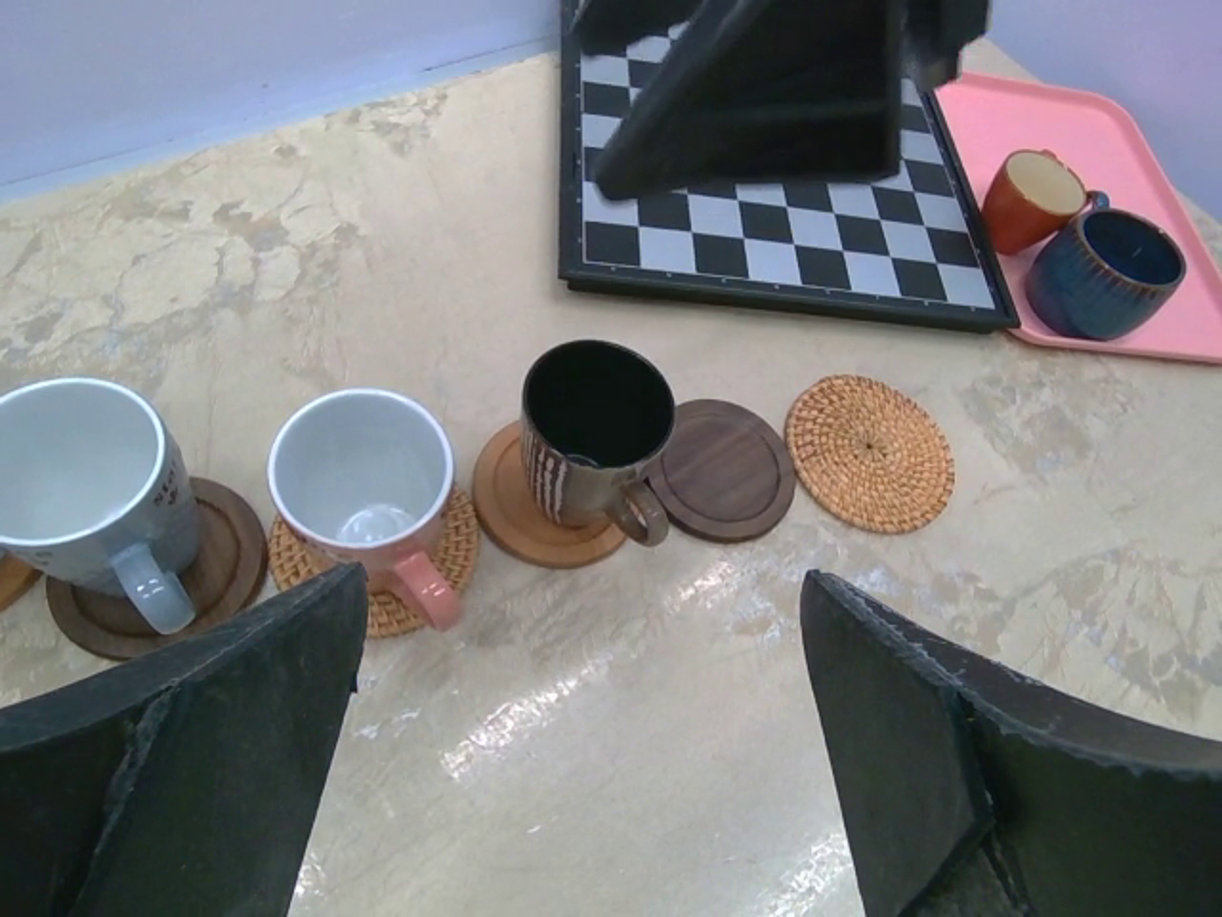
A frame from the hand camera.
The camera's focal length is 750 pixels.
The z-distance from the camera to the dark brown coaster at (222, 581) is 13.3 inches.
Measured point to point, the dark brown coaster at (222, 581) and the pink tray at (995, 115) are 27.8 inches apart.
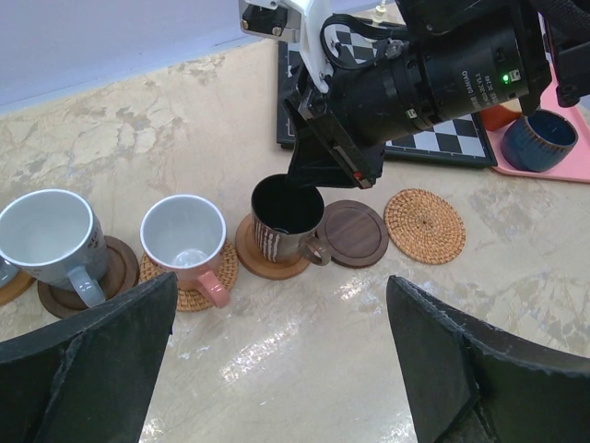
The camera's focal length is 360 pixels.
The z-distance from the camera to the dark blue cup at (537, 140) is 19.1 inches.
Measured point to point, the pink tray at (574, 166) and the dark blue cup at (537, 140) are 5.2 inches apart.
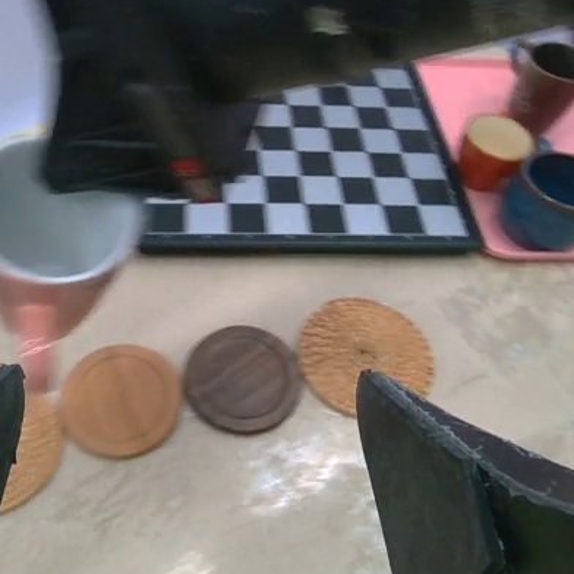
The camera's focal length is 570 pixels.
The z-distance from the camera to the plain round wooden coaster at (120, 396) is 16.5 inches.
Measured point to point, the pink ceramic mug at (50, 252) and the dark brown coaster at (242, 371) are 8.5 inches apart.
